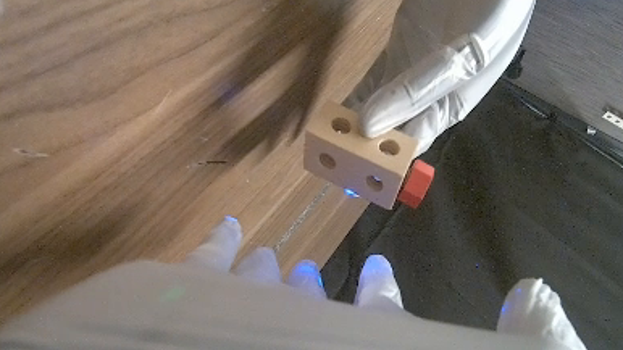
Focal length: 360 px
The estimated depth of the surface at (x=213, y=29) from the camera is 21.1 centimetres.
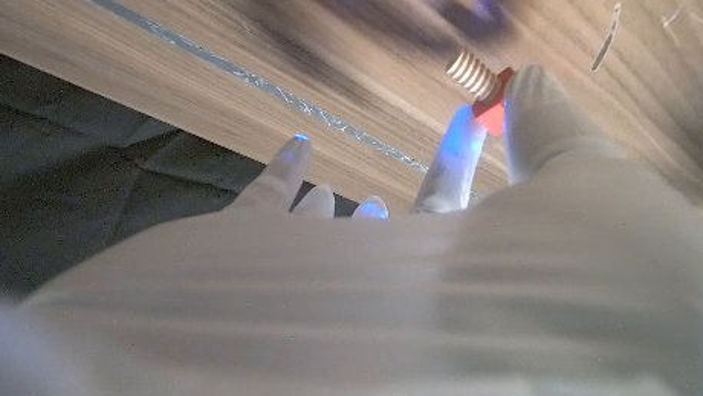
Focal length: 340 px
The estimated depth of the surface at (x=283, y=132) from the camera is 35.2 centimetres.
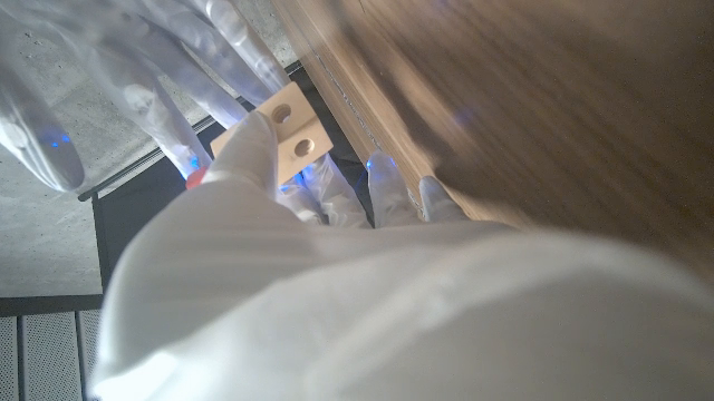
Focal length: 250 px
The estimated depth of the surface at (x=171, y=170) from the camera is 81.1 centimetres.
